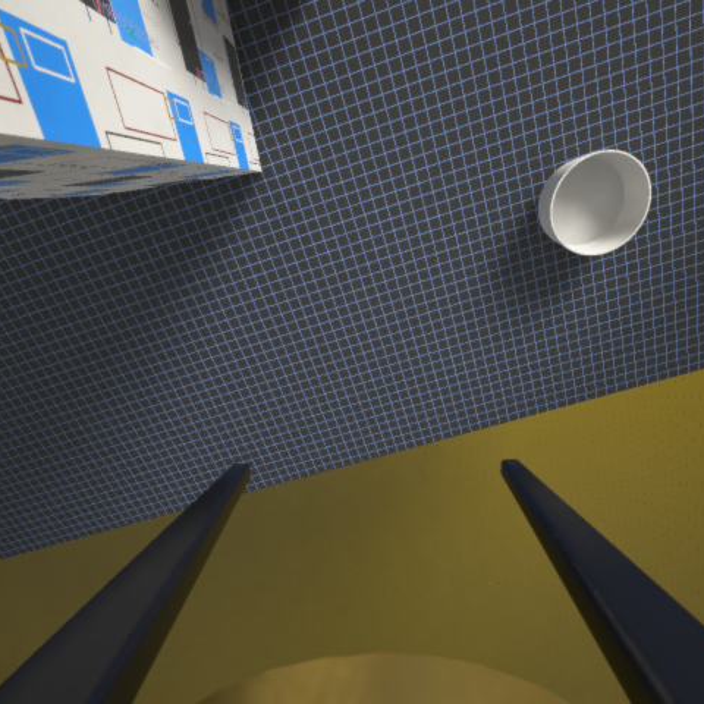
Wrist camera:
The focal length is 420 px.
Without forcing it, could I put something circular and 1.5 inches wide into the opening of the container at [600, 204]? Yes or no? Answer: Yes.
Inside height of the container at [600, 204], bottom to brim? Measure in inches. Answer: 0.9 inches.
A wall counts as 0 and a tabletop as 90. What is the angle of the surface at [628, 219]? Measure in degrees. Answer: 6 deg.
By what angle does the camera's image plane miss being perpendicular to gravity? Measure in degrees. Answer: 22 deg.
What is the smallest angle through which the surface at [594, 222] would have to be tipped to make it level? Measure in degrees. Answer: 0 deg.
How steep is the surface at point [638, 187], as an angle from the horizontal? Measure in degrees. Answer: 85 deg.
